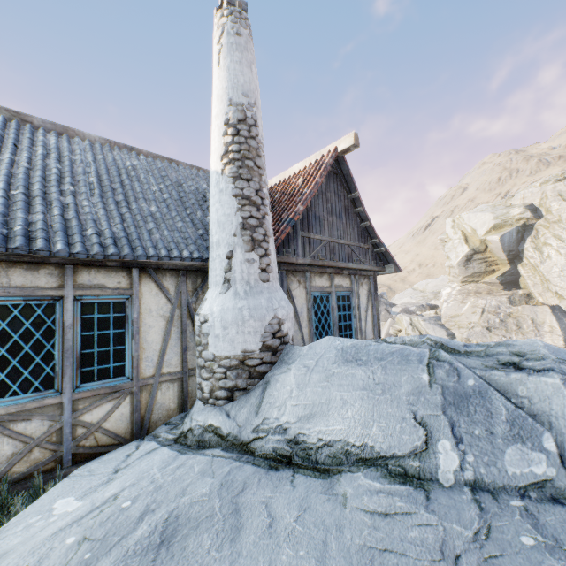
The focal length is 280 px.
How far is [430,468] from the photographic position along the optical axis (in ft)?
8.57

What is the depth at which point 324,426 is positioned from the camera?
3.20 meters

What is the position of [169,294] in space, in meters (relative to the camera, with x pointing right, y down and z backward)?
(-1.97, 0.19, -4.91)

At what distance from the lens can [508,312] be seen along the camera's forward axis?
2662 cm

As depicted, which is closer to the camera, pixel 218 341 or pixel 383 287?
pixel 218 341

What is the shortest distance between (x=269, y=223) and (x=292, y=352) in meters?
2.25

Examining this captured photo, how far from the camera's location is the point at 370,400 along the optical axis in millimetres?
3281

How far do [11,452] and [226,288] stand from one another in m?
3.32

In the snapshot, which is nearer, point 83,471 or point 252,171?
point 83,471

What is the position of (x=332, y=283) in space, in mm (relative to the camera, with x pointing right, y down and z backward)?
(1223, 11, -6926)

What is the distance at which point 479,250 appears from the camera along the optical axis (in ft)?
101

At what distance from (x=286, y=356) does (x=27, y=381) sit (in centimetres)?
342

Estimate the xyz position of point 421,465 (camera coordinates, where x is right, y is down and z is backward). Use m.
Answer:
(1.29, 1.71, -2.64)

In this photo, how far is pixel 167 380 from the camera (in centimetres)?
479

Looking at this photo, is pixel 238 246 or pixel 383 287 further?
pixel 383 287

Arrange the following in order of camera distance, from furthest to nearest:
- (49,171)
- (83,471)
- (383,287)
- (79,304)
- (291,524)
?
(383,287) → (49,171) → (79,304) → (83,471) → (291,524)

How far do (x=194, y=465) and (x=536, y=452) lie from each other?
3.32 m

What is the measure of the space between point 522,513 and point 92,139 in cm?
867

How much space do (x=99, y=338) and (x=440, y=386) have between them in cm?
463

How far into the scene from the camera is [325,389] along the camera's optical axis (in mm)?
3605

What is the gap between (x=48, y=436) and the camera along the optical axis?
3.72m

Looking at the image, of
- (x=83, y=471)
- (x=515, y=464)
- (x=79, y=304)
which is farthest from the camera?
(x=79, y=304)

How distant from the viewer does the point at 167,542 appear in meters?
2.20
